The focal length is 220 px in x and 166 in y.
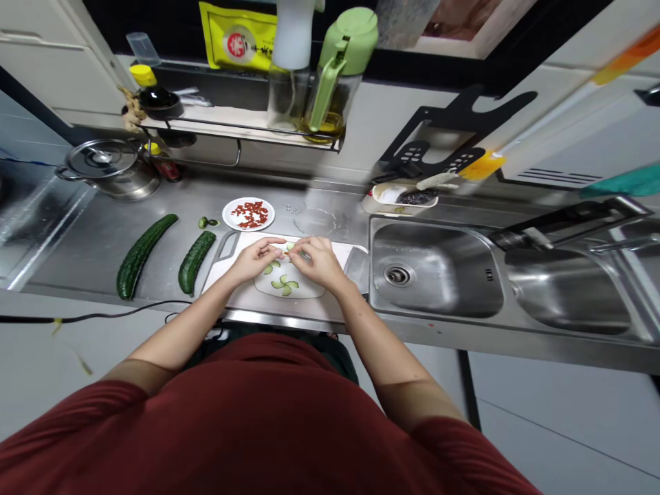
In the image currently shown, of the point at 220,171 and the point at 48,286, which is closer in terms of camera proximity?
the point at 48,286

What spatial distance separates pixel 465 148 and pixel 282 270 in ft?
1.766

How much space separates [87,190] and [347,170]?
76.7cm

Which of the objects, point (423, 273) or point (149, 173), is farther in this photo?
point (423, 273)

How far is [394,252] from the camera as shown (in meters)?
0.888

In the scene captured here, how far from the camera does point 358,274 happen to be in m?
0.580

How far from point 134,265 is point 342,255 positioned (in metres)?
0.517

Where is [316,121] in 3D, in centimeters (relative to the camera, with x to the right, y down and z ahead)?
(-2.1, -25.5, 33.1)

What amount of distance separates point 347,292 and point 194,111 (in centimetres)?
52.5

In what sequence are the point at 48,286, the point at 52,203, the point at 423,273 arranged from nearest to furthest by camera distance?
the point at 48,286, the point at 52,203, the point at 423,273

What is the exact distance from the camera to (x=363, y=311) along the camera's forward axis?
0.377 meters

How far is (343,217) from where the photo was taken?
67.4cm

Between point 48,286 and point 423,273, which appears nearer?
point 48,286

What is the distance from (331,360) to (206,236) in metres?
0.471

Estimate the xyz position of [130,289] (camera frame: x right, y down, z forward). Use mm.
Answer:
(-456, 131, 417)

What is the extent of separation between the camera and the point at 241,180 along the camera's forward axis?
2.089 ft

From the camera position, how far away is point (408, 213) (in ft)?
2.318

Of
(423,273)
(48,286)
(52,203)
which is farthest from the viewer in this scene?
(423,273)

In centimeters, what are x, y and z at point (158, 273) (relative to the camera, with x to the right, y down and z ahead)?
(-42.7, 8.8, 46.9)

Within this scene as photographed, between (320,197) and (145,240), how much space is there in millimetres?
511

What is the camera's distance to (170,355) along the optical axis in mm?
277

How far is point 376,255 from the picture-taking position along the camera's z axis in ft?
2.782

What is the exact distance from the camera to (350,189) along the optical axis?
67.1 centimetres
